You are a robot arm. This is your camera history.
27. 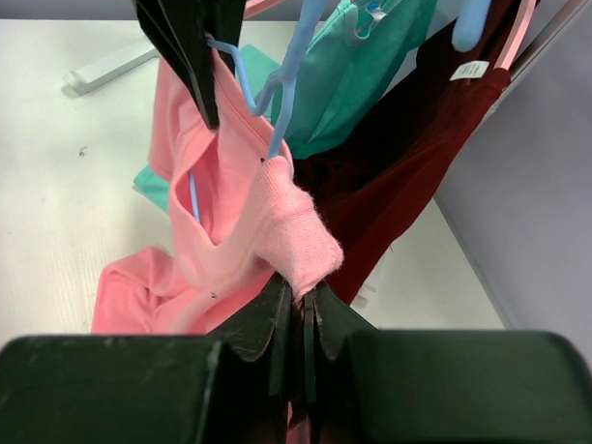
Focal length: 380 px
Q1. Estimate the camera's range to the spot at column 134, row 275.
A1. 48.3 centimeters or so.

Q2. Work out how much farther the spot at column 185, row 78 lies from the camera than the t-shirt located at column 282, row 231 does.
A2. My estimate is 11.0 centimeters.

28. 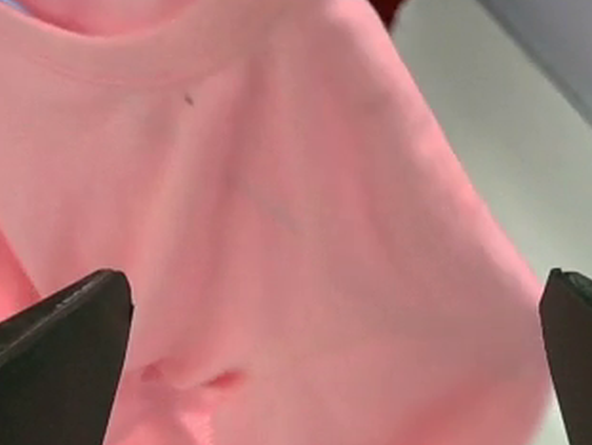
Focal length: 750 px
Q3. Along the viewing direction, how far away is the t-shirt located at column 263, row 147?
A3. I'd say 20.7 centimeters.

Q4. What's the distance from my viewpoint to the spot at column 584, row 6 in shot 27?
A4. It's about 34.3 centimeters away.

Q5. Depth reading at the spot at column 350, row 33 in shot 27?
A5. Around 39.5 centimeters.

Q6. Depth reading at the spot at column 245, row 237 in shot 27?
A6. Around 14.7 centimeters.

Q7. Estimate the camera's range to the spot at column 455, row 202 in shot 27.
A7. That's 70.9 centimeters.

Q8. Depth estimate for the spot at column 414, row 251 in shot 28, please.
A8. Somewhere near 19.8 centimeters.

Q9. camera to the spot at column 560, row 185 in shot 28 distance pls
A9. Roughly 63.9 centimeters from the viewpoint.

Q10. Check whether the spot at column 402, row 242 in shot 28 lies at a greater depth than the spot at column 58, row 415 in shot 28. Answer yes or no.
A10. yes

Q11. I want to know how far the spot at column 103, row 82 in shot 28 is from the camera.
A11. 22.4 centimeters from the camera.

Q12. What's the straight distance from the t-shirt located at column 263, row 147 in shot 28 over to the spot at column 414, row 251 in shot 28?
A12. It's about 5.0 centimeters.

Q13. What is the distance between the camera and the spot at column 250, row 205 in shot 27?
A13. The camera is 14.0 centimeters from the spot at column 250, row 205 in shot 27.

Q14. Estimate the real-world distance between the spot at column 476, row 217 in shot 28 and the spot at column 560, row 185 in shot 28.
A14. Somewhere around 49.4 centimeters.

